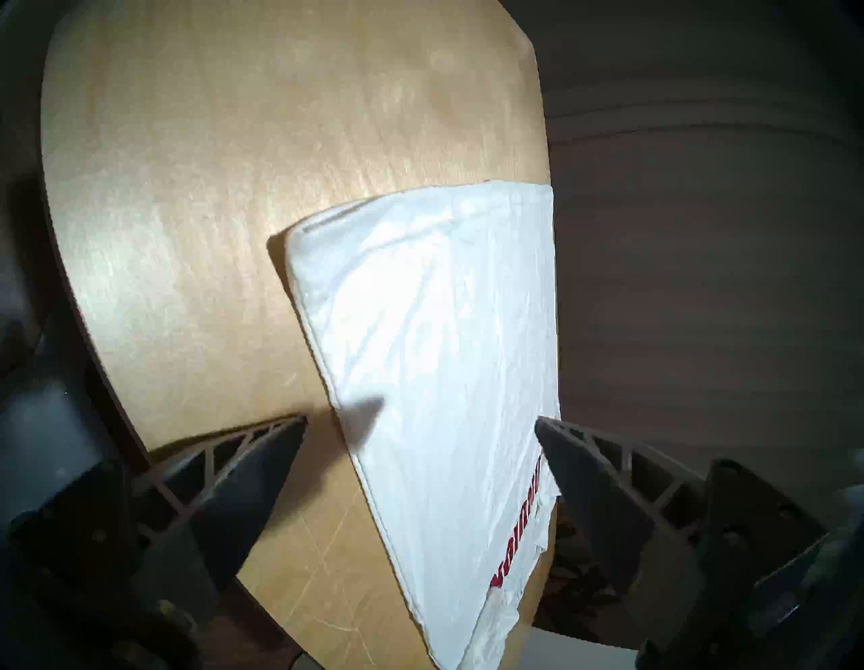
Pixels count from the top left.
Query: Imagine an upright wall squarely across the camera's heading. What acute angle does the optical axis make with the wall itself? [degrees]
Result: 59
